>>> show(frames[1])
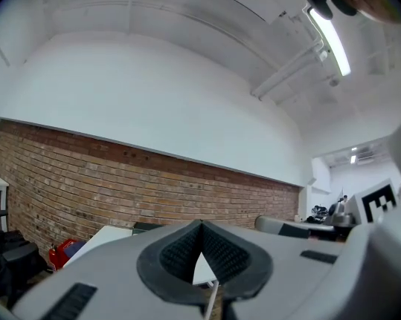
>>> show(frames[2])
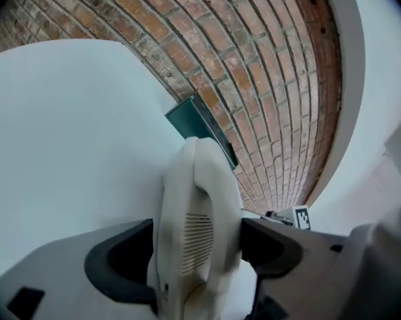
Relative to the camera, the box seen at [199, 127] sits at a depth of 10.0 inches.
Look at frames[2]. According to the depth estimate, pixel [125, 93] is 6.4 inches from the camera.
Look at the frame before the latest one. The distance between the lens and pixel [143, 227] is 27.8 inches.
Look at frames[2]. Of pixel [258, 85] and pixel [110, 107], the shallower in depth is pixel [110, 107].
